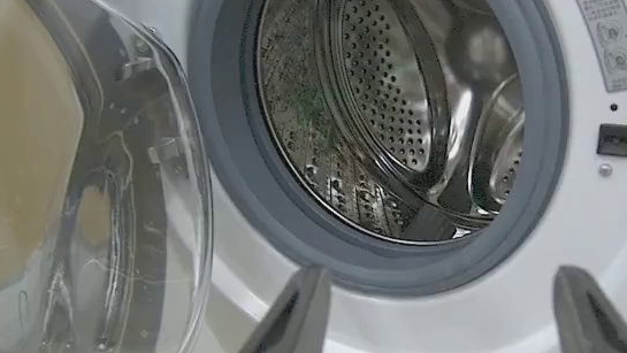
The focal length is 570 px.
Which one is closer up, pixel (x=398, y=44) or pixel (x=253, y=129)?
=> Pixel (x=253, y=129)
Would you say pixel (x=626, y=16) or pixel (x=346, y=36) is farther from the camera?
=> Pixel (x=346, y=36)
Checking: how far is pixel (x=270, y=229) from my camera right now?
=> About 567 mm
